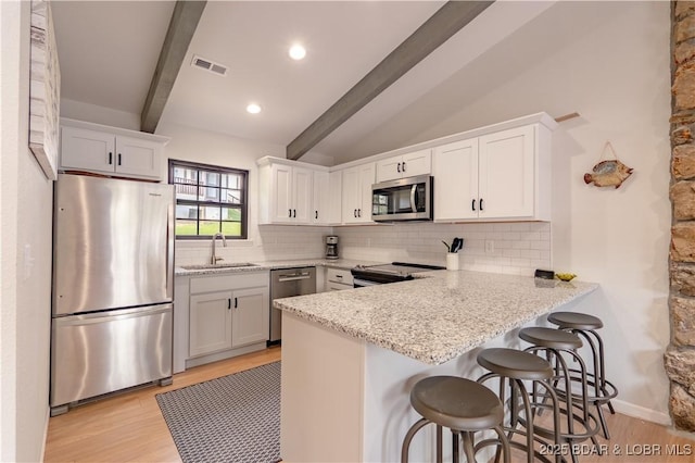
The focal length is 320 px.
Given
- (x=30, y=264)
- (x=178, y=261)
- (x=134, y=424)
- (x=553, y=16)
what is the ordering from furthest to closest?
1. (x=178, y=261)
2. (x=553, y=16)
3. (x=134, y=424)
4. (x=30, y=264)

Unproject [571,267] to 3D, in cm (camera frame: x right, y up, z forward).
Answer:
(185, -30, 264)

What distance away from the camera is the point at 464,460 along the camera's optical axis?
66.2 inches

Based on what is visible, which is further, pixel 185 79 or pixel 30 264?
pixel 185 79

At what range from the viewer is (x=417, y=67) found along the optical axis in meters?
3.10

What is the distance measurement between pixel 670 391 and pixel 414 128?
10.4ft

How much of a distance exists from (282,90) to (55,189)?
206cm

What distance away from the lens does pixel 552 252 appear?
2750mm

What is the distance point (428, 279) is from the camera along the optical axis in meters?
2.54

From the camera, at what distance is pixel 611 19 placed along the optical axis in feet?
8.07

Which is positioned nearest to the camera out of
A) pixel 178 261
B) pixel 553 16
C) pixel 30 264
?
pixel 30 264

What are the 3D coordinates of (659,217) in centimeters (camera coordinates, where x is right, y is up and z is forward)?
(220, 10, 226)

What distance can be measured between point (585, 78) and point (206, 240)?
3.96m

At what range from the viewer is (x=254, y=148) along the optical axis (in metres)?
4.11

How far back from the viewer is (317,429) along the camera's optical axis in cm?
143

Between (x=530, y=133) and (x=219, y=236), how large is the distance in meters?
3.32

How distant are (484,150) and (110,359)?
3.52 m

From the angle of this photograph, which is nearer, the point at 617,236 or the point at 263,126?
the point at 617,236

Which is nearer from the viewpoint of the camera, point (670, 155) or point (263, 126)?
point (670, 155)

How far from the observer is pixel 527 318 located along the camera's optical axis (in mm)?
1447

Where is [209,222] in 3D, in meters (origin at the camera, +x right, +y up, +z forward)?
(-1.65, 0.11, 3.82)

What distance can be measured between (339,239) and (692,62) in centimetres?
384

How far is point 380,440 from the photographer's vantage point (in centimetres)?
126
